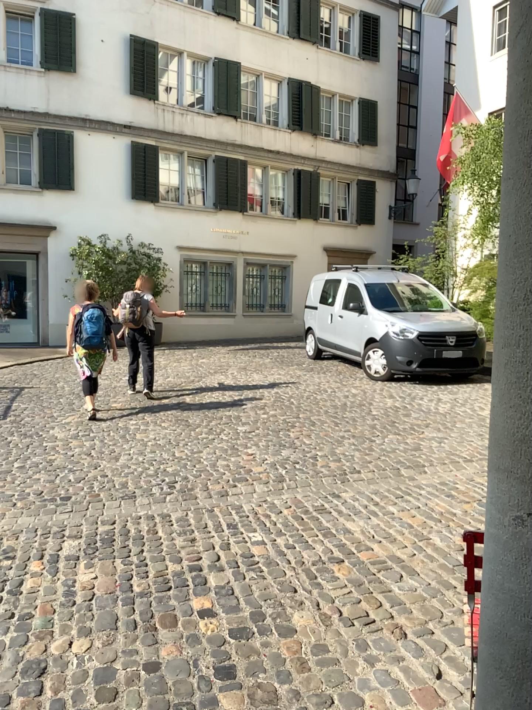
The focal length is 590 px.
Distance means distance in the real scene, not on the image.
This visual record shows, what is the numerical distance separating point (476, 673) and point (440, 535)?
2379 millimetres

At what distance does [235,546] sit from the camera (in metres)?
3.42

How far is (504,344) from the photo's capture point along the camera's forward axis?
113cm

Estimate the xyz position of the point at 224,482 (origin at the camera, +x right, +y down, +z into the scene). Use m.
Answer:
(-0.32, 0.99, 4.51)

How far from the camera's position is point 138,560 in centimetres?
324

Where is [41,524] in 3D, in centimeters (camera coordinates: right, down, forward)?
(-141, 107, 372)

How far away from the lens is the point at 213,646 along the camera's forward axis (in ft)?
8.02

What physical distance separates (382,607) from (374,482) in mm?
1793

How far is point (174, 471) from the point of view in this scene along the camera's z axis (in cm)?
474

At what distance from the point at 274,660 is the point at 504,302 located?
72.2 inches

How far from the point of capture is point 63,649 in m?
2.44

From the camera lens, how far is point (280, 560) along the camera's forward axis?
3.23m

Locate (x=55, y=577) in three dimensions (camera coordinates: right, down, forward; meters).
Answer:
(-1.09, 1.15, 3.06)

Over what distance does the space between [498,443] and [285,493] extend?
10.6 ft

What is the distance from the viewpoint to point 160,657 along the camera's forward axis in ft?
7.77

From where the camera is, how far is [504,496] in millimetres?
1141
